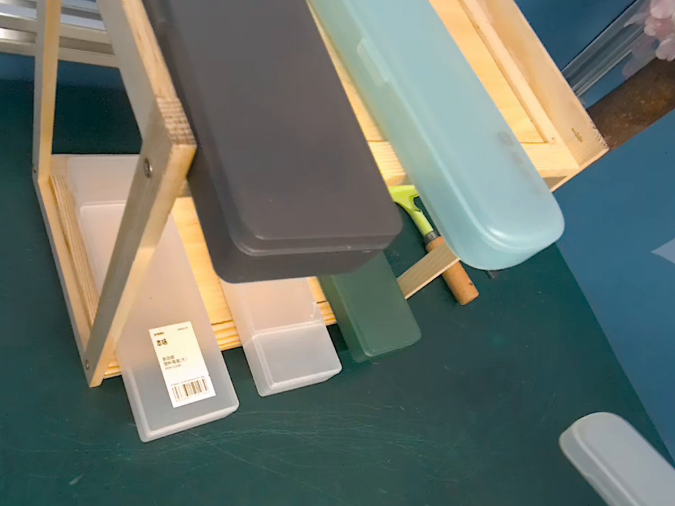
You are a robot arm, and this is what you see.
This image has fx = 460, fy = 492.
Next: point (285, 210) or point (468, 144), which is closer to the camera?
point (285, 210)

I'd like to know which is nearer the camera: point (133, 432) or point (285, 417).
point (133, 432)

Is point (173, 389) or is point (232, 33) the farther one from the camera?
point (173, 389)

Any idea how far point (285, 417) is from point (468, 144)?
0.240m

